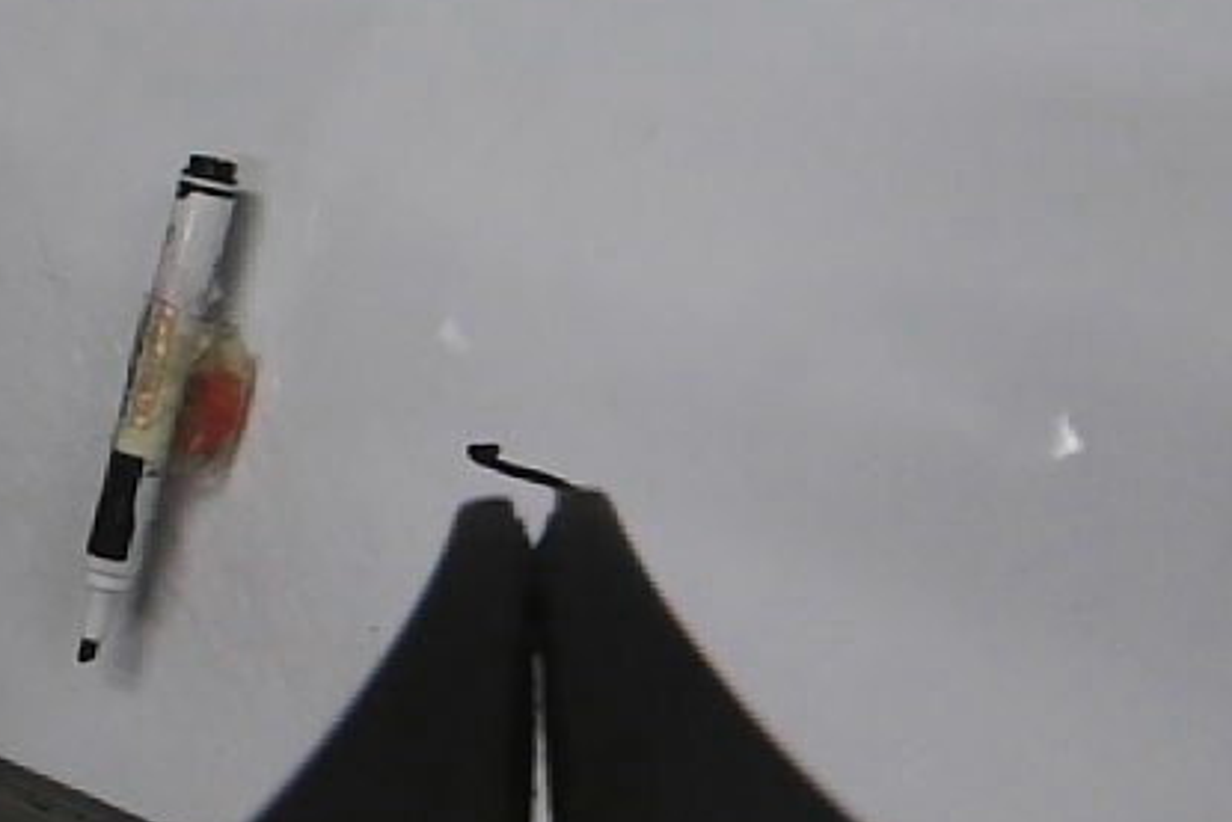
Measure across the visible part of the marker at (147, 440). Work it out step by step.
Real size ≈ 13.5 cm
Edges: (93, 657), (218, 159)
Size in pixels = √((218 - 93)² + (657 - 159)²) = 513 px
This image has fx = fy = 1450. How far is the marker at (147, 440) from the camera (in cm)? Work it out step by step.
Distance = focal length · real size / size in pixels = 1450 · 13.5 / 513 = 38.2 cm
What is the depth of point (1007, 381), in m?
0.30
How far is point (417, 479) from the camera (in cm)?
36.8
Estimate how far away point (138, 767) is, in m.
0.40
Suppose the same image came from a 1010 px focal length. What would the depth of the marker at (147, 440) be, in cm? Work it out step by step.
Distance = focal length · real size / size in pixels = 1010 · 13.5 / 513 = 26.6 cm
